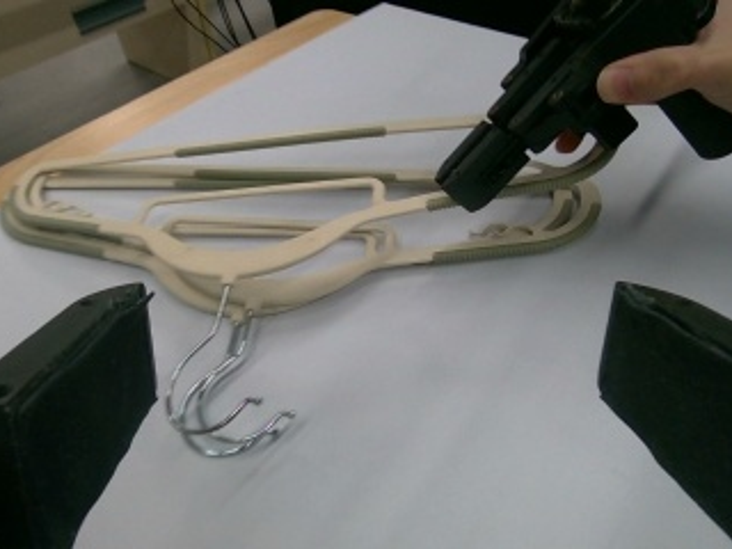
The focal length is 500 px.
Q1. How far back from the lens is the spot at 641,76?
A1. 21.9 cm

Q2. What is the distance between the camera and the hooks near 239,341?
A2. 27.0 cm

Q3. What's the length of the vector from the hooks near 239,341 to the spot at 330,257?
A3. 8.1 cm

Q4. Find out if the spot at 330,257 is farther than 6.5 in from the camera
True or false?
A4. true

